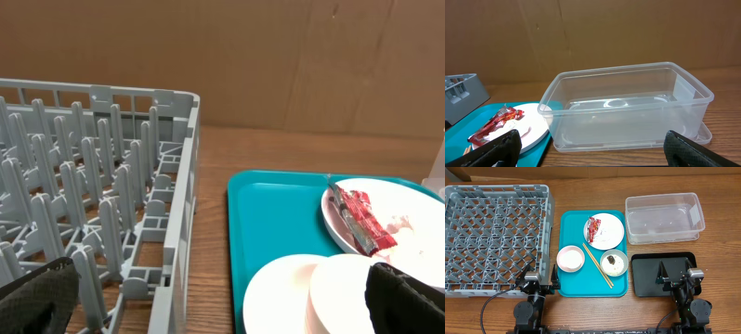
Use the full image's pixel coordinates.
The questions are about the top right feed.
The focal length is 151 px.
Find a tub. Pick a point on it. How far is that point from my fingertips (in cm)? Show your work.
Where the fingertips would meet: at (591, 138), depth: about 9.5 cm
Tub: at (630, 106), depth: about 25.1 cm
Forward = object depth - fingertip depth = 25.1 - 9.5 = 15.6 cm
Right of the fingertips: about 6.5 cm
Down from the fingertips: about 0.5 cm
Distance = sqrt(forward^2 + right^2 + down^2) = sqrt(15.6^2 + 6.5^2 + 0.5^2) = 16.9 cm
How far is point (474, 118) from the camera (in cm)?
46.7
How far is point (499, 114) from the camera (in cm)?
40.6
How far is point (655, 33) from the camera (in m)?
0.539
